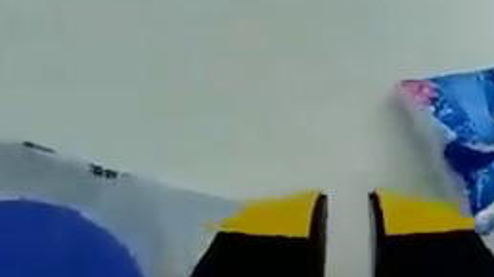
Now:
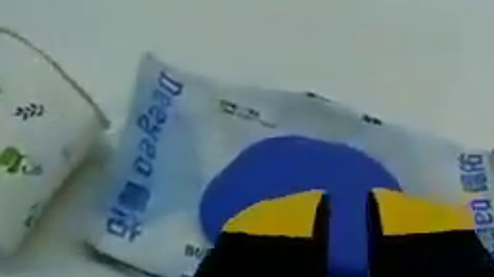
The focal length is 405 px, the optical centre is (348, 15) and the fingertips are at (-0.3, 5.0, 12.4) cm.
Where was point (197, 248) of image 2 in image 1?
out of view
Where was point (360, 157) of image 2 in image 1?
[85, 221]
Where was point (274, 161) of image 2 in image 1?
out of view
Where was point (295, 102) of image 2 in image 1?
[15, 155]
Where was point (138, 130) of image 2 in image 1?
out of view
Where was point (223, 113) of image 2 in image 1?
out of view
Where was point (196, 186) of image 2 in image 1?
out of view
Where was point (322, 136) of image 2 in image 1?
[46, 197]
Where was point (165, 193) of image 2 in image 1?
out of view
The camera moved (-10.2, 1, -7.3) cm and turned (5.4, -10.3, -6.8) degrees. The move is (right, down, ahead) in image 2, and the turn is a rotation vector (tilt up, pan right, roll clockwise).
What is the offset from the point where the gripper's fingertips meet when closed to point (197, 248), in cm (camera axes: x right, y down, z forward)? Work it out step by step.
In image 1: out of view, so can't triangulate
Depth by eye: about 14.5 cm
Right of the camera: about -6.5 cm
Down from the camera: about 10.0 cm
From the fingertips = (right, down, depth) - fingertips = (-6.5, 10.0, 14.5) - (-0.3, 5.0, 12.4) = (-6.2, 5.0, 2.1) cm
Would closing now pinch that exact spot? no
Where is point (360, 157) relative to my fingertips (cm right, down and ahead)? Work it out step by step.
In image 1: (85, 221)
Lens distortion: too large to triangulate
Depth by eye: about 20.9 cm
Right of the camera: about 0.7 cm
Down from the camera: about 7.7 cm
From the fingertips = (right, down, depth) - fingertips = (0.7, 7.7, 20.9) - (-0.3, 5.0, 12.4) = (1.0, 2.7, 8.5) cm
Would closing now pinch that exact spot? no
